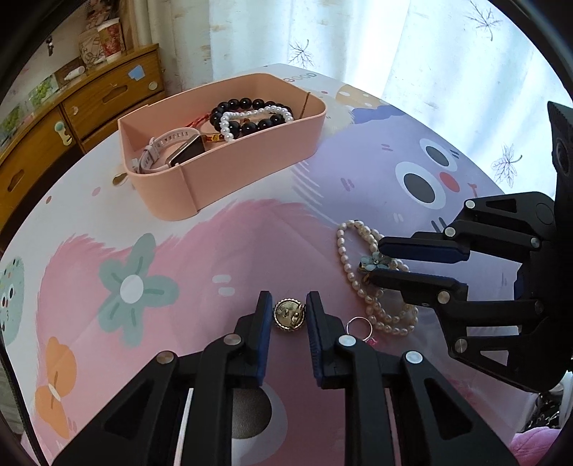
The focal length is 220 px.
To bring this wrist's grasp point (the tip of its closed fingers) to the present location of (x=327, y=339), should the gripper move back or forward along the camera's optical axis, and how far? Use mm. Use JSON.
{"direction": "back", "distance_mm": 49}

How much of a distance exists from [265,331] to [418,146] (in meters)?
0.293

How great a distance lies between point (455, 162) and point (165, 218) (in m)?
0.366

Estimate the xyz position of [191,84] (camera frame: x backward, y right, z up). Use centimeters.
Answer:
(-45.8, -26.3, 44.2)

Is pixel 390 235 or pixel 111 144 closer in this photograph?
pixel 390 235

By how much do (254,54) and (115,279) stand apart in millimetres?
503

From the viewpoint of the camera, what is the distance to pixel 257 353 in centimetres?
7.3

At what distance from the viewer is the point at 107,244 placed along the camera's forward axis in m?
0.138

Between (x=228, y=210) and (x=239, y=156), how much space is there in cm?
4.1

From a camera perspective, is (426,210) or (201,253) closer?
(201,253)

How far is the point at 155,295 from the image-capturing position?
12.5 cm

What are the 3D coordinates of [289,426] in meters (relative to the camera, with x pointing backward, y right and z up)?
(-0.095, 0.003, -0.105)

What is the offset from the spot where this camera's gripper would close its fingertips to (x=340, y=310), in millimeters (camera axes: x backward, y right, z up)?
(-1, 35, -7)

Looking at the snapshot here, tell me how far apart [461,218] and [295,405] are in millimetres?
153

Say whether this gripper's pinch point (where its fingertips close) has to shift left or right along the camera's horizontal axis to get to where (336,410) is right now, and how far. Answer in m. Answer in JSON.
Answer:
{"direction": "right", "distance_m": 0.030}

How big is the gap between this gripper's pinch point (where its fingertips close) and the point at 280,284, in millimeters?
11

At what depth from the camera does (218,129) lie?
184 mm

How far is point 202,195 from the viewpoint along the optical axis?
5.86 inches

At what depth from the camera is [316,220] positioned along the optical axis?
162 mm

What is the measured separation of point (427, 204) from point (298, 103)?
16.6 cm

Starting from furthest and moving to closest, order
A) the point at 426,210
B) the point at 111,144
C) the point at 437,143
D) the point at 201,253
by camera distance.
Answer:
the point at 437,143 → the point at 111,144 → the point at 426,210 → the point at 201,253

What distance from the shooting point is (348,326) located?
12.6 cm

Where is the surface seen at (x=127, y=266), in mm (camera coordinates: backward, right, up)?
(-132, -117, -17)

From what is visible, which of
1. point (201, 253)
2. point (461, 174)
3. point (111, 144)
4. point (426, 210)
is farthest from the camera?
point (461, 174)

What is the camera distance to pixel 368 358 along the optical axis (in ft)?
0.219

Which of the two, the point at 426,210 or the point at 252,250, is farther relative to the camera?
the point at 426,210

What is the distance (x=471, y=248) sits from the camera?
0.326 feet
